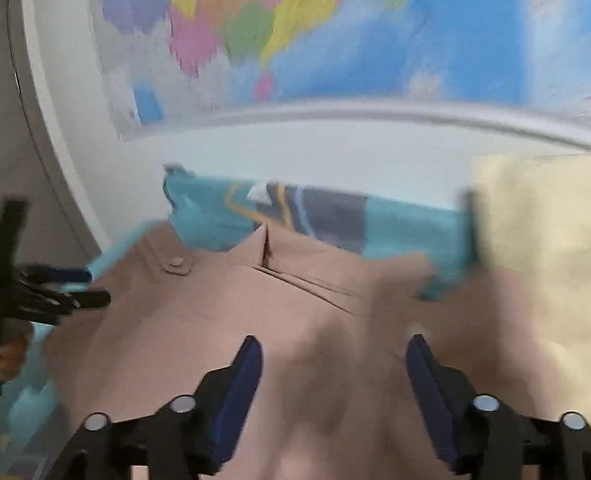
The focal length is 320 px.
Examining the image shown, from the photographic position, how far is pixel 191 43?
37.2cm

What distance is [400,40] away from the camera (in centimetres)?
22.6

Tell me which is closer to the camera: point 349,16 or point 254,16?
point 349,16

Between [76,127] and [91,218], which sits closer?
[76,127]

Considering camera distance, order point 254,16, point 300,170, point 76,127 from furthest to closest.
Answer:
point 76,127 → point 300,170 → point 254,16

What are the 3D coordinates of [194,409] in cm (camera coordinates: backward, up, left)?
(-7.2, -4.3, 2.7)

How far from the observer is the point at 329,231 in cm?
37.6

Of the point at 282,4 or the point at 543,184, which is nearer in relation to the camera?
the point at 543,184

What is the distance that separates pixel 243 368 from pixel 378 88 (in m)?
0.267

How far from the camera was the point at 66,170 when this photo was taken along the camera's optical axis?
1093mm

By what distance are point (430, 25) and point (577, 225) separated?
7.47 inches

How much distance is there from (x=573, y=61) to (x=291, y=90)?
0.278m

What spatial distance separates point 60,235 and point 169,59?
3.589ft

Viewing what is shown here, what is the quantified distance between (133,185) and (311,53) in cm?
63.3

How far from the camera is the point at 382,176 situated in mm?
317

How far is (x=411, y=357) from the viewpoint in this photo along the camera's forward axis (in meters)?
0.098

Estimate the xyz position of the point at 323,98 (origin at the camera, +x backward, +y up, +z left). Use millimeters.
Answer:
(-309, 148, -25)

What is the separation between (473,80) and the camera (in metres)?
0.208

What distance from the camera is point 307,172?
1.249 ft

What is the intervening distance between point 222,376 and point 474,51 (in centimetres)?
27.1

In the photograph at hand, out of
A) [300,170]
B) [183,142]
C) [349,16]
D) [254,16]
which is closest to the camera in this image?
[349,16]

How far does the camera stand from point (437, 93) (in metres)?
0.235

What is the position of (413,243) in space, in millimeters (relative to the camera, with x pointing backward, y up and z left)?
(-309, -3, -120)
